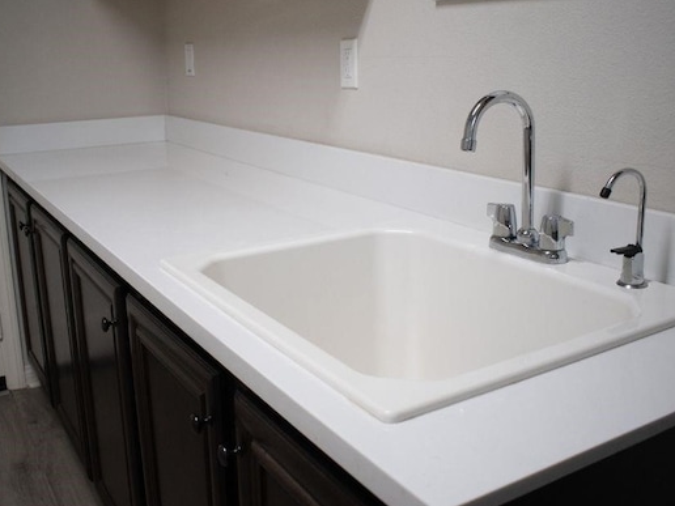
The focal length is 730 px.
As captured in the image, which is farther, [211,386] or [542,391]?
[211,386]

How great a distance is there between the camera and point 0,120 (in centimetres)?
248

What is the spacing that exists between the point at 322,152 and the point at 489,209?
67cm

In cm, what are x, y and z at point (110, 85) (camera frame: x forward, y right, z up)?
(265, -83, 61)

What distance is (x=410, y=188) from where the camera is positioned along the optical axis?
151 cm

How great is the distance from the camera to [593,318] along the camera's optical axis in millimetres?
1051

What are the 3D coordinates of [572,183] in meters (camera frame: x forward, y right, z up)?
(1.19, 0.38, 0.11)

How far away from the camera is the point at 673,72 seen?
1020 millimetres

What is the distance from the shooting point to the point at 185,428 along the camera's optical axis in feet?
3.83

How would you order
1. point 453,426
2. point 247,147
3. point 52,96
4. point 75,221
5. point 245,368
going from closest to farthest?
1. point 453,426
2. point 245,368
3. point 75,221
4. point 247,147
5. point 52,96

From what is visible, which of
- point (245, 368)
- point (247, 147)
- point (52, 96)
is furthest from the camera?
point (52, 96)

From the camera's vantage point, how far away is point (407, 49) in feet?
4.93

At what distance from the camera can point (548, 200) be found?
3.98 ft

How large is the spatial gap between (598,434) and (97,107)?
7.75 feet

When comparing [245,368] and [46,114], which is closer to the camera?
[245,368]

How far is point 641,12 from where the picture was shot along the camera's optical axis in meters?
1.04

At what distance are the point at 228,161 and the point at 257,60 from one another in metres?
0.31

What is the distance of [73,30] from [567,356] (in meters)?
2.27

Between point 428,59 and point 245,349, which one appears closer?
point 245,349

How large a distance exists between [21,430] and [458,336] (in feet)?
5.80

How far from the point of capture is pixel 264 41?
2035 mm

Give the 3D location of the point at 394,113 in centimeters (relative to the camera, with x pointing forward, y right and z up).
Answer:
(157, 12, 30)

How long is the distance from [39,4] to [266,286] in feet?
5.69
